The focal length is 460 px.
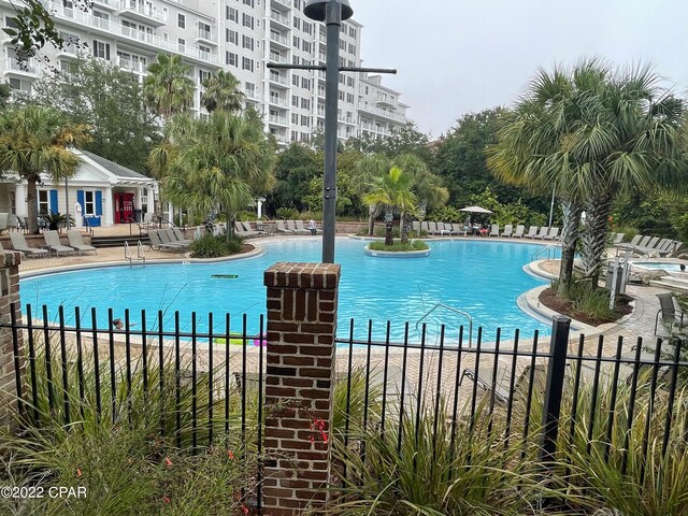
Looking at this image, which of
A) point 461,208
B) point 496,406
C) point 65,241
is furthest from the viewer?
point 461,208

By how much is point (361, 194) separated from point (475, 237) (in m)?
8.97

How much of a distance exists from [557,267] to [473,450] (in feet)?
58.6

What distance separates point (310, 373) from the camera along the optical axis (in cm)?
294

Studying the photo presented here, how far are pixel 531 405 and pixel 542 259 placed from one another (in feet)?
67.5

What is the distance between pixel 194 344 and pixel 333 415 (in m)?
1.21

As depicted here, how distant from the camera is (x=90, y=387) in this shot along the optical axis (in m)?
3.57

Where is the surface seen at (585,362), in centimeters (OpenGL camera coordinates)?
(311, -135, -598)

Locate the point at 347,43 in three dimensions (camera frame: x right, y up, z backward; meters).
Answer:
(0.56, 32.08, -69.50)

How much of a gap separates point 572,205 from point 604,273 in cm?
455

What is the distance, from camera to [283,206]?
37.1 m

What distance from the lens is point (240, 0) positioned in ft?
170

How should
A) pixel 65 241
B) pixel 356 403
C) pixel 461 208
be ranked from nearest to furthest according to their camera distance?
1. pixel 356 403
2. pixel 65 241
3. pixel 461 208

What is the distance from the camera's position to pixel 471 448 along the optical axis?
2.91 meters

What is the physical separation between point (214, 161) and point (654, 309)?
15752mm

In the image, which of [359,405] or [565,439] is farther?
[359,405]

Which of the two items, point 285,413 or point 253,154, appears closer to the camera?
point 285,413

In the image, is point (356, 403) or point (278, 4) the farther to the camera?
point (278, 4)

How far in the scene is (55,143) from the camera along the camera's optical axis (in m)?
18.8

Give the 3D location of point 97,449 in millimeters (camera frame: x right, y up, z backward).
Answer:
(-1228, -955, -2312)

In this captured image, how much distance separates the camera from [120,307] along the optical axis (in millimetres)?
12406

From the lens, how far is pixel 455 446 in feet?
9.53

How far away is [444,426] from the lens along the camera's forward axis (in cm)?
297
